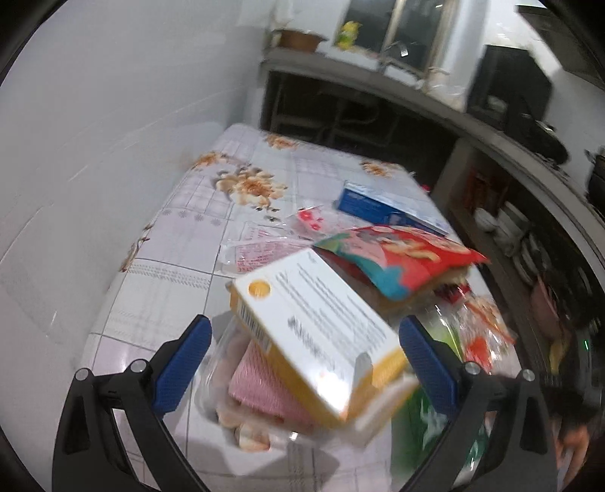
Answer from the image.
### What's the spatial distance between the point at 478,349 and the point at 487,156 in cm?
102.0

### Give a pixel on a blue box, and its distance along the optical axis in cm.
382,206, 36.1cm

